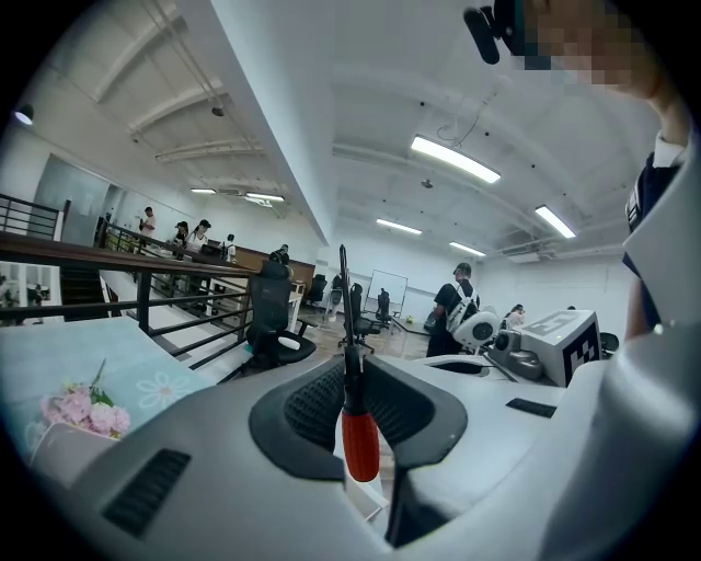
Operator: Give me the range from the camera to the spot at <435, 276>. (in meters)
Robot: 5.48 meters
Operator: I'm trying to figure out if the spot at <234, 207> or the spot at <280, 139> is closer to the camera. Which?
Robot: The spot at <280, 139>
Operator: Please identify which of the spot at <352, 206> and the spot at <381, 180> is nearest the camera.
Robot: The spot at <381, 180>
Operator: In three-dimensional space, how far apart are the spot at <280, 139> and the spot at <352, 206> (meters)?
Robot: 3.84 meters
Operator: Taking depth into account, what's the distance between the spot at <234, 207> and the spot at <434, 165> (meters)?
Robot: 6.18 meters
Operator: Where along the depth axis is the spot at <391, 162>, counting from the camera (meters)?
Robot: 2.75 meters
Operator: Depth to the spot at <434, 165>, please. (in meters)
Robot: 2.53 meters
